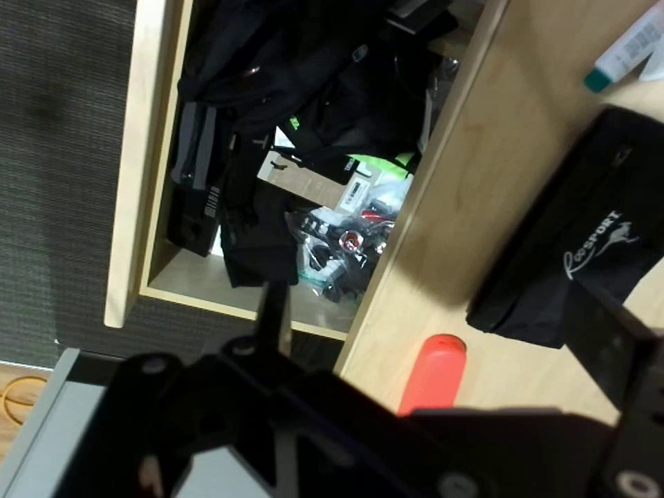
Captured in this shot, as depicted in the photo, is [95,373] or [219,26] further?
[95,373]

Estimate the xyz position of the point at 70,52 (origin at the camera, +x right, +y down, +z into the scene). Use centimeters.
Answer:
(-51.5, -38.7, 100.6)

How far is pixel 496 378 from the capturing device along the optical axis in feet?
1.38

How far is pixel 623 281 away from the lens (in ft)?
1.14

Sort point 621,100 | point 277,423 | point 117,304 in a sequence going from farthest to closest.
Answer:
1. point 117,304
2. point 621,100
3. point 277,423

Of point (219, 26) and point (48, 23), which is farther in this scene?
point (48, 23)

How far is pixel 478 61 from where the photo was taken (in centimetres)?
27.3

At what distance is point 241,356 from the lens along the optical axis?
112mm

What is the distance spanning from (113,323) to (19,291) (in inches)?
40.32

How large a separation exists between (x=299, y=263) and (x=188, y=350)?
1.00 metres

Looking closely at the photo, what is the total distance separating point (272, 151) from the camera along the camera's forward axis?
49.9 cm

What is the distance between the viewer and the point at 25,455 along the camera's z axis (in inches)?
49.53

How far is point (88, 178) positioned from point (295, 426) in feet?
4.00

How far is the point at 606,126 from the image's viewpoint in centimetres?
27.7

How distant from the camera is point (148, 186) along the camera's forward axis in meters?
0.44

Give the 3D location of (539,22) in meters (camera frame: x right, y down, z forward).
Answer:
(0.107, -0.117, 0.262)

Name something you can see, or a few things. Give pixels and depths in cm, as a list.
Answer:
- black RooSport pouch (602,214): 31.1 cm
- pulled-out drawer (133,159): 41.3 cm

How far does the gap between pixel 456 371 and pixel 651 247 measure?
160 mm
